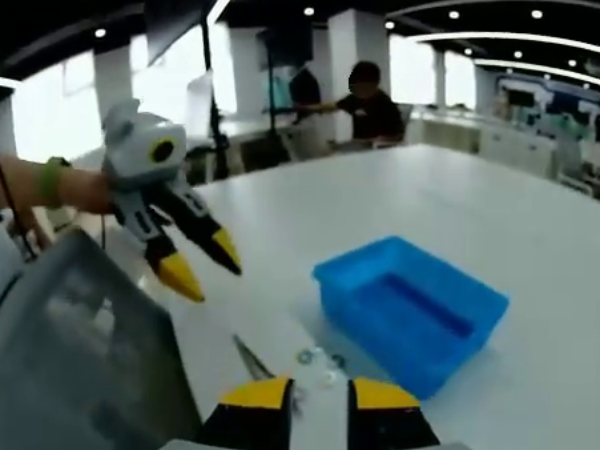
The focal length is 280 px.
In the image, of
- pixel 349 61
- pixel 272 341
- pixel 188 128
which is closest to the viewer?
pixel 272 341

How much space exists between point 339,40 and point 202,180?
9.797ft

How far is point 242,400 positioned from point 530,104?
19.055 ft

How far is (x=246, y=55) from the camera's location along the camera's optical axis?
12.191 ft

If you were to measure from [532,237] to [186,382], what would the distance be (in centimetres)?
59.6

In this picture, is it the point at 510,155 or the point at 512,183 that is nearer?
the point at 512,183

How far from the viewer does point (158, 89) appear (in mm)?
3356

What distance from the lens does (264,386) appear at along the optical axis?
89 millimetres

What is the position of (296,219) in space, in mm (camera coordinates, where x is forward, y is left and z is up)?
(536, 8, 11)

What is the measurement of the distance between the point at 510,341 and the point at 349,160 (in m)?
0.807

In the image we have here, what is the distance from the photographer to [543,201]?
0.547 metres

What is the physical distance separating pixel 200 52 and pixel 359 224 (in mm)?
4168

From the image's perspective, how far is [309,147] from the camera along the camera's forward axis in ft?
8.081

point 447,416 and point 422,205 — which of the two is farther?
point 422,205

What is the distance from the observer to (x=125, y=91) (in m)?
3.125

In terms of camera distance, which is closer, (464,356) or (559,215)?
(464,356)

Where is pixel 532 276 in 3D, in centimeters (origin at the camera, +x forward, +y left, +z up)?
(30.3, -33.9, -7.0)

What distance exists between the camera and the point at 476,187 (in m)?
0.650

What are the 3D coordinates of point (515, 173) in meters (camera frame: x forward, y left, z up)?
(0.780, -0.764, 0.198)

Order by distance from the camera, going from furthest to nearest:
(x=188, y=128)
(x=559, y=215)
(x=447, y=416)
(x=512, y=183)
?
(x=188, y=128)
(x=512, y=183)
(x=559, y=215)
(x=447, y=416)

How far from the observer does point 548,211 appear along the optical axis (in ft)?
1.619

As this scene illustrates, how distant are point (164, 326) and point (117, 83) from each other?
13.944ft

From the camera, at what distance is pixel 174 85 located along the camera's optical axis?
343.7 centimetres
